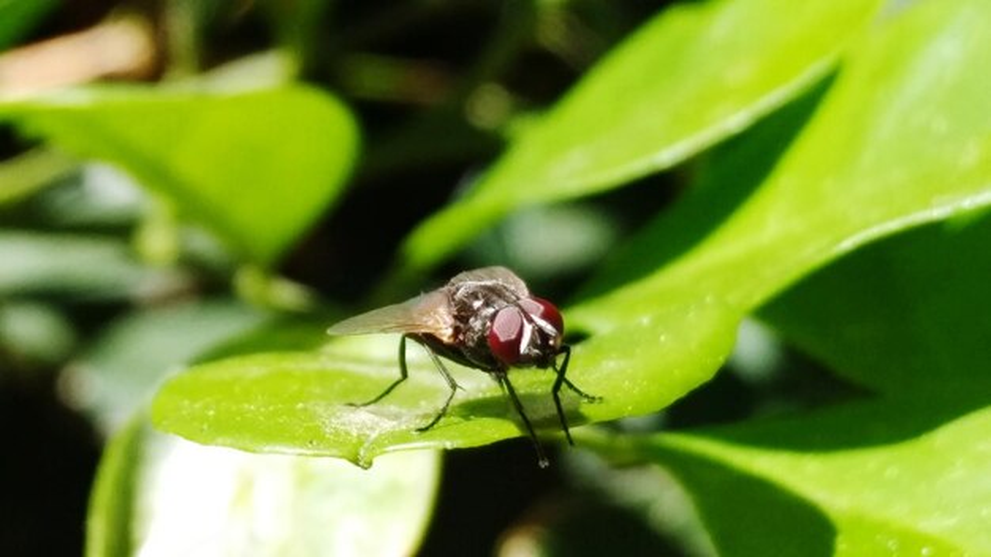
What distance separates the green leaf located at column 475, row 410 from the fly located at column 477, row 337?
0.5 cm
